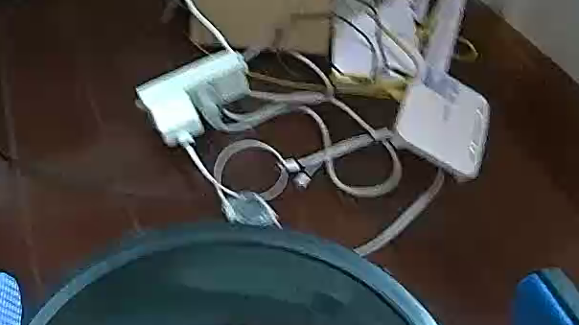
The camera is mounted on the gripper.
(1) Looking from the camera, where would a wedge on the white router stop it from drifting sideways into the power strip, left or right?
(a) right
(b) left
Solution: b
(2) If the white router were nudged slightly leftward in the image, would it get farther sideways from the power strip?
(a) yes
(b) no
Solution: b
